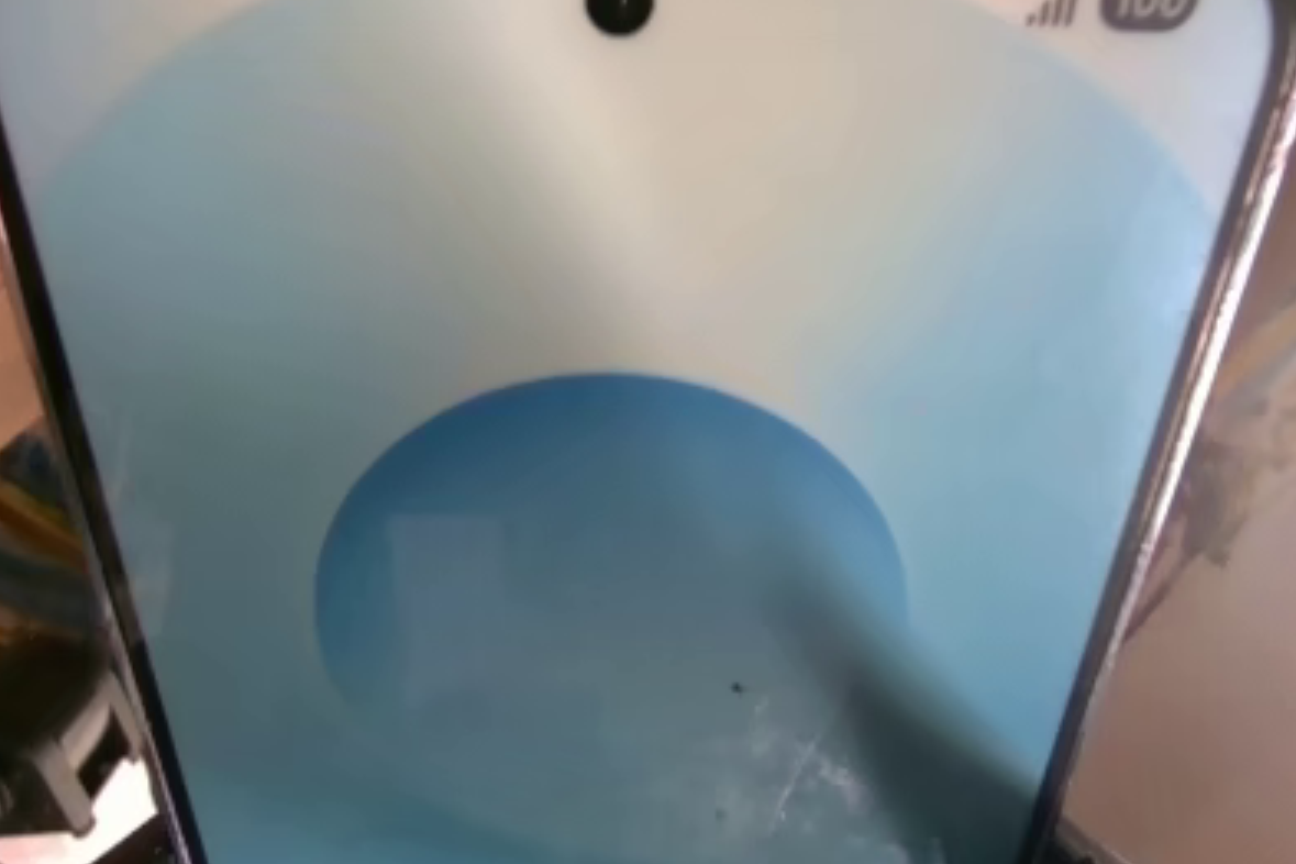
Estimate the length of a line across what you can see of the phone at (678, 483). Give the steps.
Real size ~ 7.1 cm
Opposite edges: (74, 483), (1169, 483)
Size in pixels = 1169 - 74 = 1095 px
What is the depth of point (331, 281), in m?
0.063
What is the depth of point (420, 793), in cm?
8.2
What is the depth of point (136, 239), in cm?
6.2
